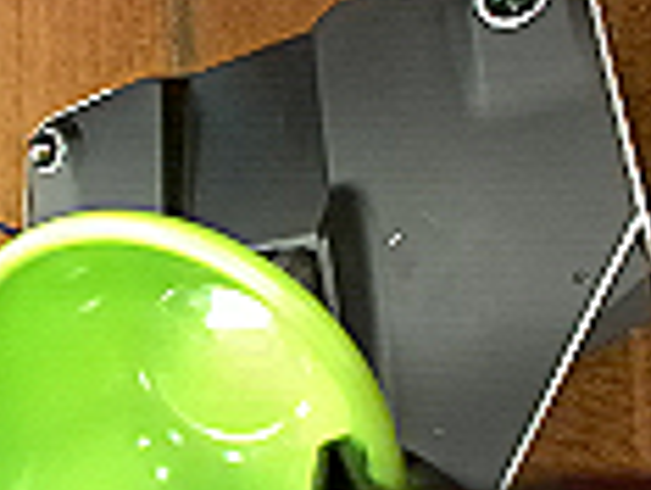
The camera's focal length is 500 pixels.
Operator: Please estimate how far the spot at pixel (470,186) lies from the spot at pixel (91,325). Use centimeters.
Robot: Estimated: 33.4 centimeters.
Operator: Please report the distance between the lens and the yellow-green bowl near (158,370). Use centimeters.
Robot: The yellow-green bowl near (158,370) sits about 15.3 centimeters away.
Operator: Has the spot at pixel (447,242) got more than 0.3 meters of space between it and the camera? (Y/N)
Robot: Y
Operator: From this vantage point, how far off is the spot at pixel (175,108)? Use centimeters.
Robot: Roughly 58.1 centimeters from the viewpoint.
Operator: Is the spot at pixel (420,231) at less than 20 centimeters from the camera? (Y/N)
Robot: N
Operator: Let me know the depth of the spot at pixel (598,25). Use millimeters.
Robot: I'd say 389 millimeters.
